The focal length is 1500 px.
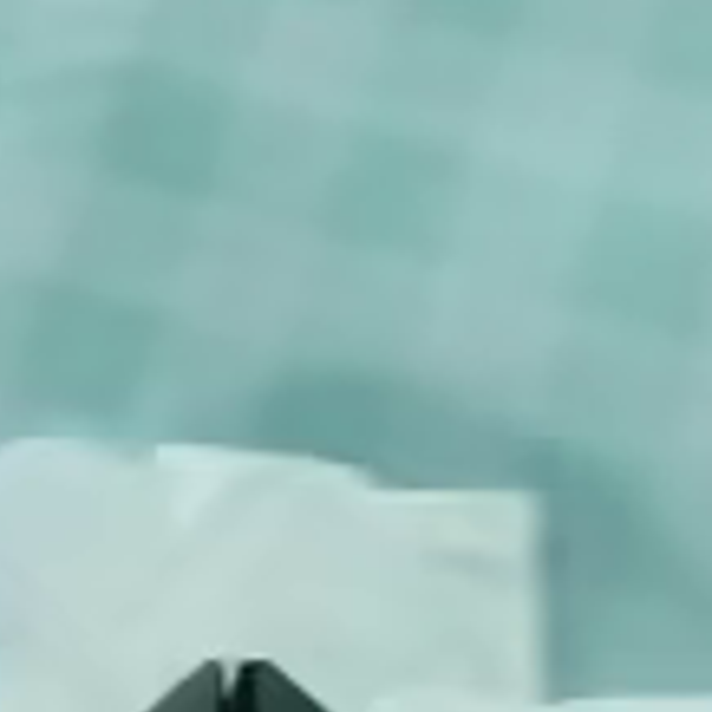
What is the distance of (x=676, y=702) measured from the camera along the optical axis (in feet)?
1.41

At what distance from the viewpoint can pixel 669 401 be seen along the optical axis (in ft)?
1.49

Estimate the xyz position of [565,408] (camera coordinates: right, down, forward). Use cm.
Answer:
(6.2, 1.6, 45.7)

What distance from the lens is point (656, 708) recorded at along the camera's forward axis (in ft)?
1.41

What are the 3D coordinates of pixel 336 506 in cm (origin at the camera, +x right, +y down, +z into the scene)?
(-0.6, 4.5, 44.7)

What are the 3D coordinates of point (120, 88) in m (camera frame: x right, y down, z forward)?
(-0.078, -0.089, 0.496)

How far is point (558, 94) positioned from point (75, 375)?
17.6 cm

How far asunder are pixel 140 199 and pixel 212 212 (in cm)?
2.5

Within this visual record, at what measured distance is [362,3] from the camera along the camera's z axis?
49.1 cm

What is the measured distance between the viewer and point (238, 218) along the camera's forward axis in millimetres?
482

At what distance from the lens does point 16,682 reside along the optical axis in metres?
0.45

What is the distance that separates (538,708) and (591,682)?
17 mm

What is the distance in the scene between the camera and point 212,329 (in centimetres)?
47.7

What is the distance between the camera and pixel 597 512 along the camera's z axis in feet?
1.47

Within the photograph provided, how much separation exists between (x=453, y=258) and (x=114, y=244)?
11.0 cm

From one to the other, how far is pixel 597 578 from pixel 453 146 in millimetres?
142

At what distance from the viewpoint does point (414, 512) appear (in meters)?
0.45
